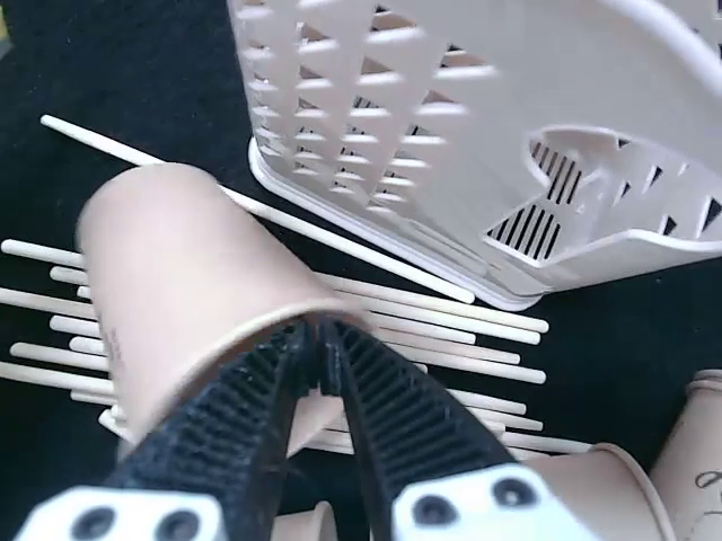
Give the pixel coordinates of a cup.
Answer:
(169, 282)

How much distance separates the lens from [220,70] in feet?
0.75

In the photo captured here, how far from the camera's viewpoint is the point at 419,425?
0.09m

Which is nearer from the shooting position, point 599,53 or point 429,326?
point 599,53

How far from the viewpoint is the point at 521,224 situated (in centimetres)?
20.8

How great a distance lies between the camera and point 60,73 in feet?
0.72

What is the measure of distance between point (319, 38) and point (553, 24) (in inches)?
2.33

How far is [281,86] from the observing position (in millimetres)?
143

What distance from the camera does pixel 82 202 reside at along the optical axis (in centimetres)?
21.1

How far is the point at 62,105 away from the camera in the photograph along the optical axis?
0.22m

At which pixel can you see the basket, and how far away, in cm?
(337, 114), 14.2 cm

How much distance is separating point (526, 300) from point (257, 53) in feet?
0.47

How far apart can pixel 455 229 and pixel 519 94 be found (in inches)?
3.17

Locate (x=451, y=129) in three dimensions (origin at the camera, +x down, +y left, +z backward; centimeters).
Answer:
(-3.2, -2.3, -12.1)

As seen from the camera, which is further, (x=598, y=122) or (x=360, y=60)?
(x=360, y=60)

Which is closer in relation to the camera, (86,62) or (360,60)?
(360,60)

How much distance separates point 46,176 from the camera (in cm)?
21.1

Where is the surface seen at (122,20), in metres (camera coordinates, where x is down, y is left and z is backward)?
(-0.107, 0.102, -0.226)

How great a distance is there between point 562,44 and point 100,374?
7.53 inches
